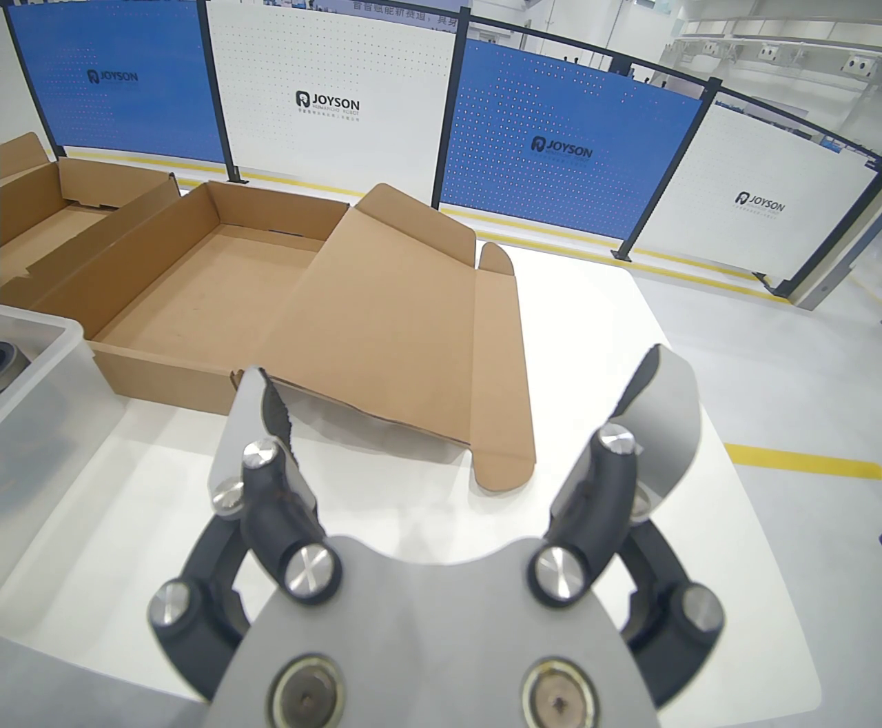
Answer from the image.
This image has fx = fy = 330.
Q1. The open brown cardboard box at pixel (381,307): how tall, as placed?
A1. 3 inches

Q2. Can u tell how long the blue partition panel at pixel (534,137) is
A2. 54 inches

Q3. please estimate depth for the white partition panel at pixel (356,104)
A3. 78 inches

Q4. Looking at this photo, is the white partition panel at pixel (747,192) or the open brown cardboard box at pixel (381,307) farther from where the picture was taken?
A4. the white partition panel

